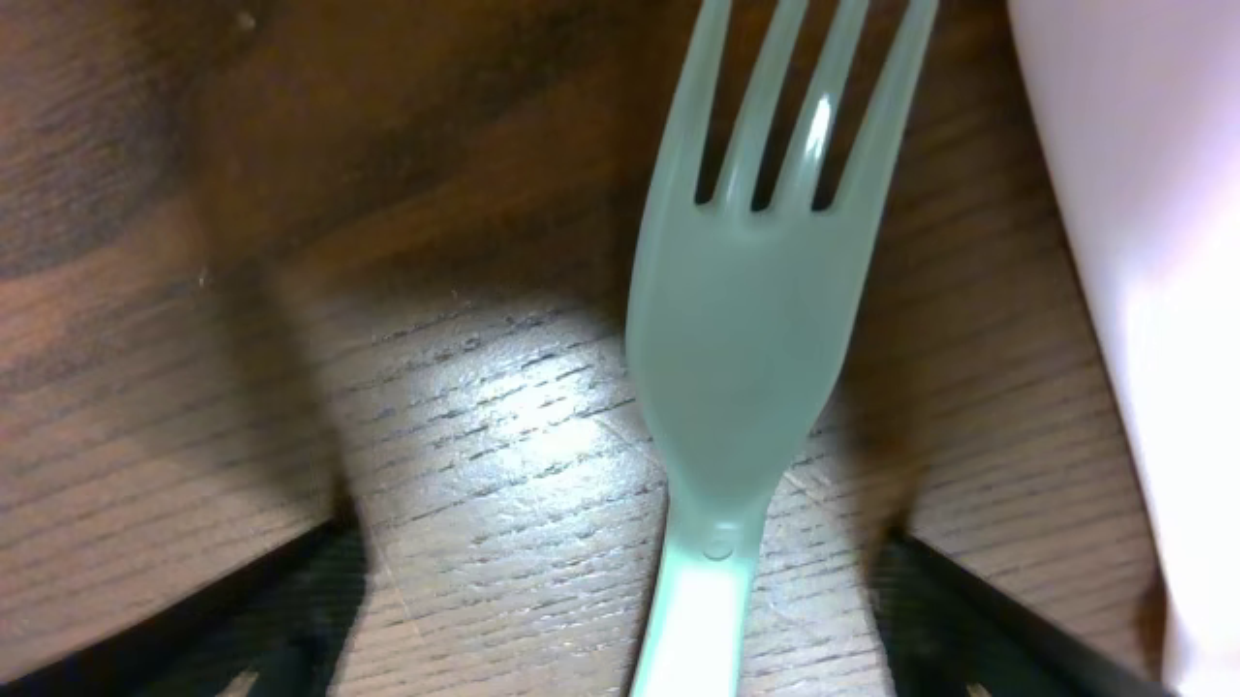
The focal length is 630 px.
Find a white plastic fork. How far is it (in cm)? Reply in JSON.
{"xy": [746, 277], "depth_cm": 7.4}
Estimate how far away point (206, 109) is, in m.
0.068
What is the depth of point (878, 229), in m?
0.072
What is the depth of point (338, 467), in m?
0.092
